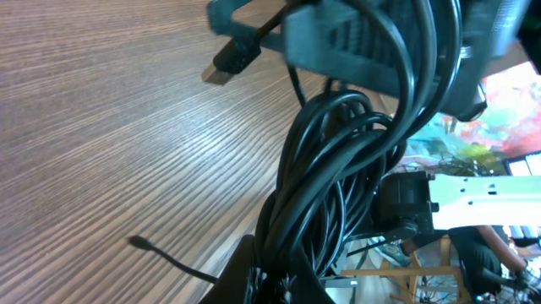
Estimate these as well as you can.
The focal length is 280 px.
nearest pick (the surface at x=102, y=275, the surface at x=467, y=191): the surface at x=102, y=275
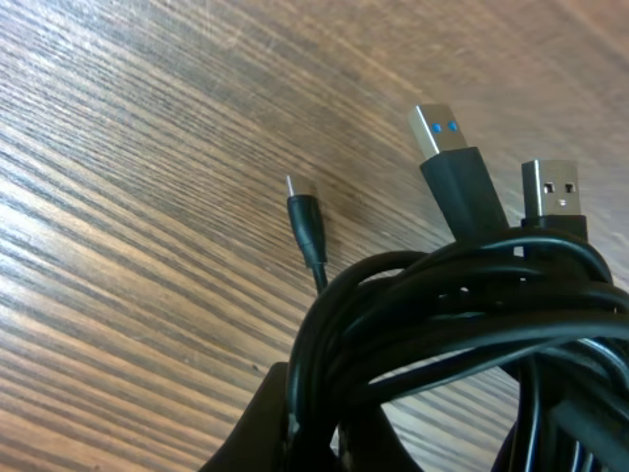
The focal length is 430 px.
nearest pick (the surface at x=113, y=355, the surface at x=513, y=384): the surface at x=113, y=355
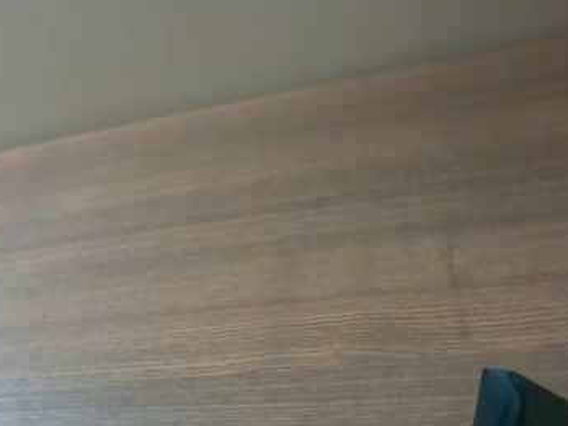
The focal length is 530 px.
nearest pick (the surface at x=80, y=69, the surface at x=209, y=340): the surface at x=209, y=340
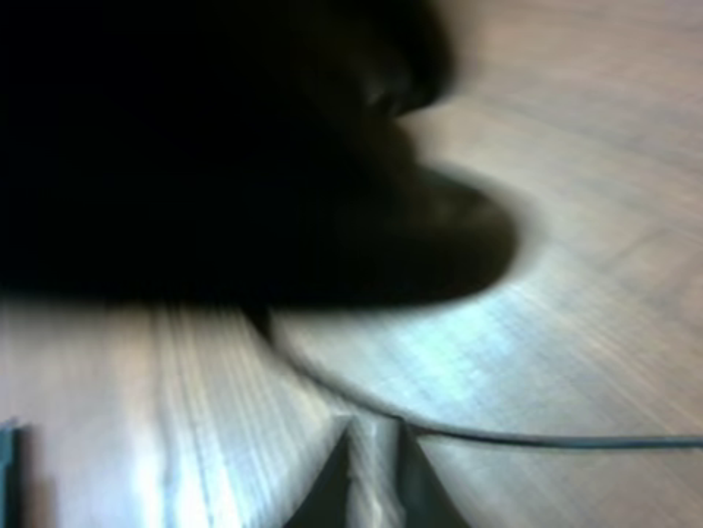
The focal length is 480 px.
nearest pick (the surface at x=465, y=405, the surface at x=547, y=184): the surface at x=465, y=405
